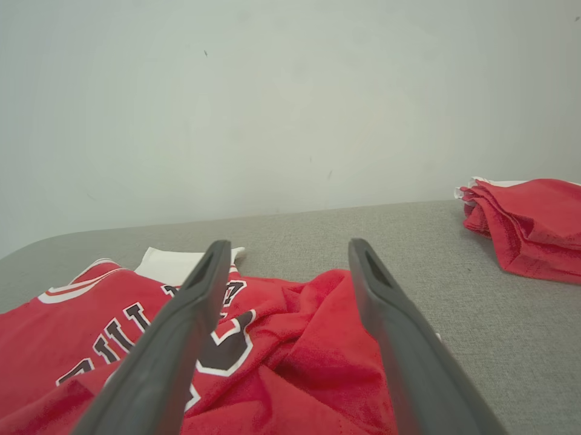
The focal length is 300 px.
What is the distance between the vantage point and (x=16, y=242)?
0.817 metres

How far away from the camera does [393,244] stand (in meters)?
0.305

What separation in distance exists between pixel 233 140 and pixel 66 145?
38.4 cm

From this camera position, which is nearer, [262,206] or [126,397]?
[126,397]

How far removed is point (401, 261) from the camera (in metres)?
0.277

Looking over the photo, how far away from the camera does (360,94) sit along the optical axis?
48.3 centimetres

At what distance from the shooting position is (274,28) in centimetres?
46.3

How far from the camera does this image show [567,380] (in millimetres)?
158

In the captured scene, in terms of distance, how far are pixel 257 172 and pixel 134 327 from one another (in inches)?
15.77

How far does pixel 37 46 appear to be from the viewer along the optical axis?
1.806ft

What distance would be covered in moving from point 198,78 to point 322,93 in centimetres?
22.1

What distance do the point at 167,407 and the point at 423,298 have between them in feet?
0.705

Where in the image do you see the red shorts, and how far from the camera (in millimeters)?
(566, 229), 211 millimeters

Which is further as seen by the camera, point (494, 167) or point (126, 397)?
point (494, 167)

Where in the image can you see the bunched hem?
[307, 326]

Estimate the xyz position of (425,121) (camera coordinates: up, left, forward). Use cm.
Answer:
(16.0, -22.3, 48.2)

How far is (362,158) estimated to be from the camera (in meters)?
0.531

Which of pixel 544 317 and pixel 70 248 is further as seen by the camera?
pixel 70 248

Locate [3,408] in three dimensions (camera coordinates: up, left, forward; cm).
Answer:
(-12.9, 19.3, 19.2)
